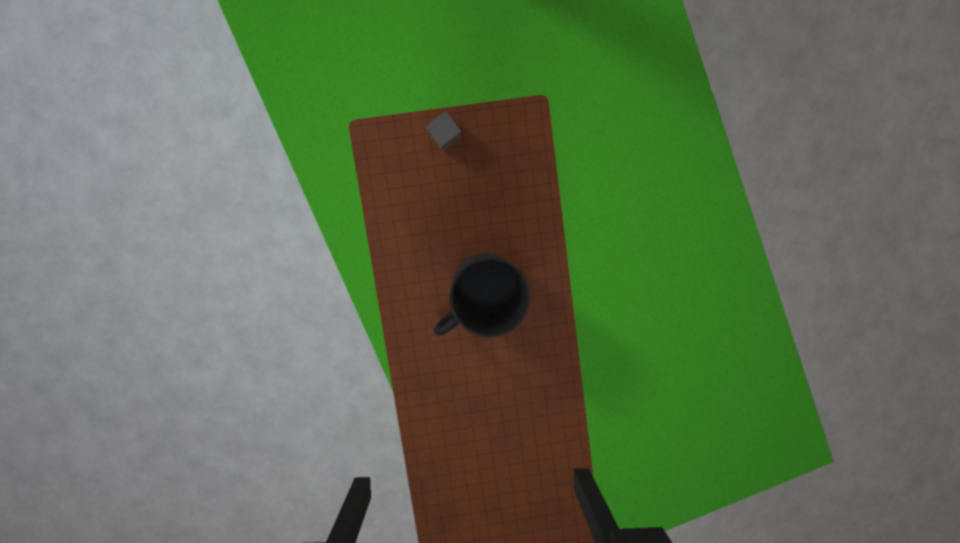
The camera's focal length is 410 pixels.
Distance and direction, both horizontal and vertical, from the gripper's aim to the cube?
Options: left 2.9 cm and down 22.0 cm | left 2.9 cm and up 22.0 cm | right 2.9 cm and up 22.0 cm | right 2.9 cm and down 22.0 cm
left 2.9 cm and up 22.0 cm
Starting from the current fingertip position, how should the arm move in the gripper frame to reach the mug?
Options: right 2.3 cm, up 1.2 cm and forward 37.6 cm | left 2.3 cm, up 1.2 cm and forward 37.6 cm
right 2.3 cm, up 1.2 cm and forward 37.6 cm
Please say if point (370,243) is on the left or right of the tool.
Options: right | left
left
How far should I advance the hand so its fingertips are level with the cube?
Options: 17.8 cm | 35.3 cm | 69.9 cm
35.3 cm
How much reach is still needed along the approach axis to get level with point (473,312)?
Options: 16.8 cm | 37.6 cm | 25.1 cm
37.6 cm
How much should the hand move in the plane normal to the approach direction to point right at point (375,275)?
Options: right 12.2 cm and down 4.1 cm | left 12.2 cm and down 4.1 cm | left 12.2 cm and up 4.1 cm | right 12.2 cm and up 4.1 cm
left 12.2 cm and up 4.1 cm
